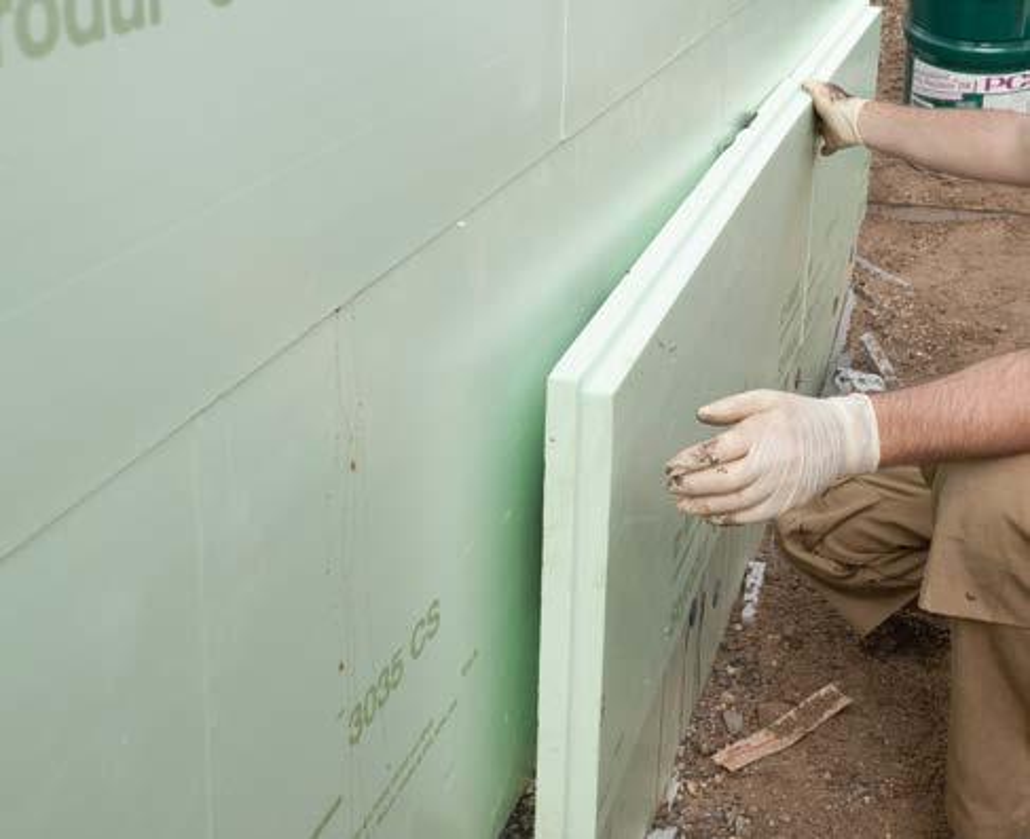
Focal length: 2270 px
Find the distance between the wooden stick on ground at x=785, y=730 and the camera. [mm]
2423 mm.
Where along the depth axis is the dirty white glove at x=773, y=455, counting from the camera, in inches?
77.3 in.
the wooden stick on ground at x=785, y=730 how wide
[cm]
3.0 cm.
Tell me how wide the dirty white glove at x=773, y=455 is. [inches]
4.2 in.
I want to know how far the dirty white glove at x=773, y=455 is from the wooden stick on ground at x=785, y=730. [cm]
55.2 cm.
